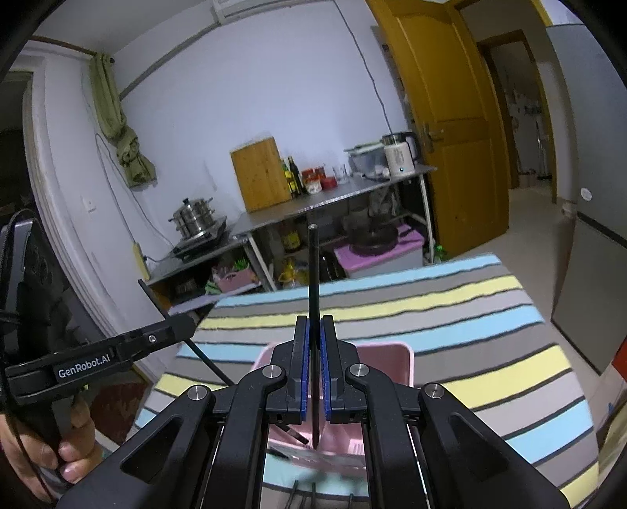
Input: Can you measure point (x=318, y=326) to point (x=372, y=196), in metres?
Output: roughly 1.473 metres
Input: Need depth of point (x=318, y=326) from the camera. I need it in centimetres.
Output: roughly 11.0 centimetres
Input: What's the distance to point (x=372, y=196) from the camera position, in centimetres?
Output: roughly 146.1 centimetres
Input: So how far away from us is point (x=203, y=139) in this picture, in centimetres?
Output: roughly 135.3 centimetres
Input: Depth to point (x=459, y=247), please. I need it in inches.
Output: roughly 59.9 inches
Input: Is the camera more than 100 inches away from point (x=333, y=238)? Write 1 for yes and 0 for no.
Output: 0
